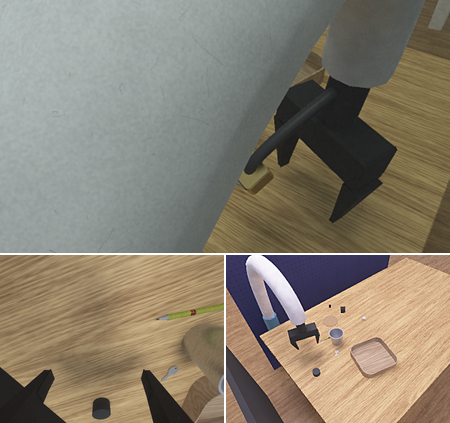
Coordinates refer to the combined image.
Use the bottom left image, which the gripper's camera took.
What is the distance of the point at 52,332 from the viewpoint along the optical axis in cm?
15.4

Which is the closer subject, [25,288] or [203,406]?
[25,288]

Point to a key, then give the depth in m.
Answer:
(170,371), 0.213 m

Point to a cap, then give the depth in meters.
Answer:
(101, 408), 0.214 meters

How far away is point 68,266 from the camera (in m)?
0.120

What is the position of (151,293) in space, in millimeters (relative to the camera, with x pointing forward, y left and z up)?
(142, -52, 62)

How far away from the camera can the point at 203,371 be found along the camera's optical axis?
14.2cm

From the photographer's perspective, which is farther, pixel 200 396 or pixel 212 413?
pixel 212 413

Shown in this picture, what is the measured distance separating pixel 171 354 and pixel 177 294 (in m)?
0.106

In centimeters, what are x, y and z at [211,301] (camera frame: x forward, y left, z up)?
(15.5, -14.7, 5.5)

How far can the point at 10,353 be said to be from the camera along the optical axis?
6.43 inches

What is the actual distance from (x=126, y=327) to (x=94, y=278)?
3.08 inches

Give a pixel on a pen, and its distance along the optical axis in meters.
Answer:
(193, 312), 0.152 meters

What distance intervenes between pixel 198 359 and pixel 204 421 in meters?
0.330

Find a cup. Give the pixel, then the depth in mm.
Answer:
(207, 351), 132 mm

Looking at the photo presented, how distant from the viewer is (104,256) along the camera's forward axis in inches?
4.65

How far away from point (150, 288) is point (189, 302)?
64 mm

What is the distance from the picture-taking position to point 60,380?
0.655ft

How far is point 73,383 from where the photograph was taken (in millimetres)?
206

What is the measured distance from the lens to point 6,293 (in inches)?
4.94
